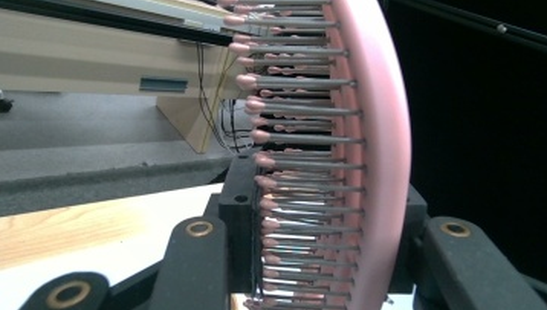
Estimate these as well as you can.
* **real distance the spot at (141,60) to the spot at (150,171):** 19.5 in
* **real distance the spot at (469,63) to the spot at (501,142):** 10.6 in
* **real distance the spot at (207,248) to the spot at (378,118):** 1.7 in
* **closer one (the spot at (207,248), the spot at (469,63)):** The spot at (207,248)
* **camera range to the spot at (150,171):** 59.9 in
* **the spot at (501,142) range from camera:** 39.0 in
